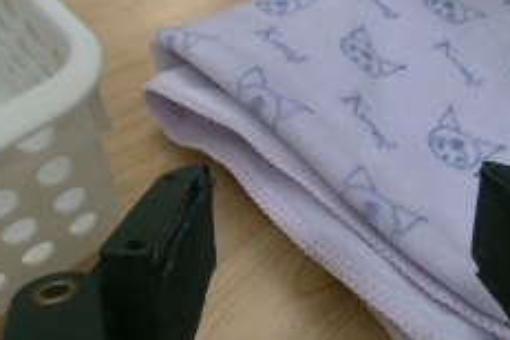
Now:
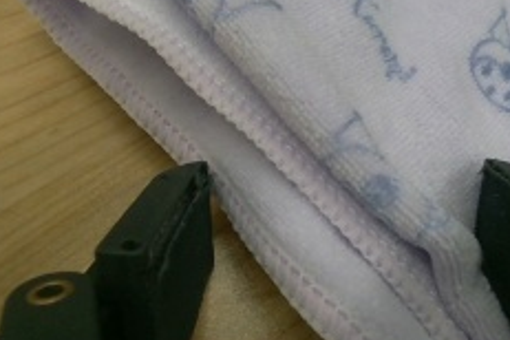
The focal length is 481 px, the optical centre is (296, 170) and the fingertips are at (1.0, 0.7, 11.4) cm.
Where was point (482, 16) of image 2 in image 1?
[436, 111]
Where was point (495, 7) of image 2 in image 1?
[445, 104]
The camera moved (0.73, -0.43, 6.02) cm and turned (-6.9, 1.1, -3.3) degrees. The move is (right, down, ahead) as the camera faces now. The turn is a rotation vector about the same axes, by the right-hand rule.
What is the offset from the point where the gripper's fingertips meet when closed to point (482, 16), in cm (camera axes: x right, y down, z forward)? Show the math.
In image 1: (436, 111)
Lens distortion: small
With the camera's turn undone = (436, 111) rotated by (6.9, -1.1, 3.3) degrees = (434, 60)
Parallax in x = 434 - 482 = -48 px
Pixels from centre = 434 - 296 = 138 px
Depth = (focal length * move right - pixels from centre * move ahead) / parallax = (481 * 0.73 - 138 * 6.02) / (-48) = (351.13 - 830.76) / (-48) = -479.63 / (-48) = 10.0 cm
Right of the camera = (x - centre x) * depth / focal length = (482 - 296) * 10.0 / 481 = 3.9 cm
Down from the camera = (y - centre y) * depth / focal length = (16 - 170) * 10.0 / 481 = -3.2 cm
Offset = (right, down, depth) - fingertips = (3.9, -3.2, 10.0) - (1.0, 0.7, 11.4) = (2.9, -3.9, -1.4) cm
Would closing now pinch that exact spot? no
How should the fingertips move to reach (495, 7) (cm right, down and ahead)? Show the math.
In image 1: (445, 104)
Lens distortion: small
With the camera's turn undone = (445, 104) rotated by (6.9, -1.1, 3.3) degrees = (444, 53)
Parallax in x = 444 - 495 = -51 px
Pixels from centre = 444 - 296 = 148 px
Depth = (focal length * move right - pixels from centre * move ahead) / parallax = (481 * 0.73 - 148 * 6.02) / (-51) = (351.13 - 890.96) / (-51) = -539.83 / (-51) = 10.6 cm
Right of the camera = (x - centre x) * depth / focal length = (495 - 296) * 10.6 / 481 = 4.4 cm
Down from the camera = (y - centre y) * depth / focal length = (7 - 170) * 10.6 / 481 = -3.6 cm
Offset = (right, down, depth) - fingertips = (4.4, -3.6, 10.6) - (1.0, 0.7, 11.4) = (3.4, -4.3, -0.8) cm
Would closing now pinch that exact spot? no
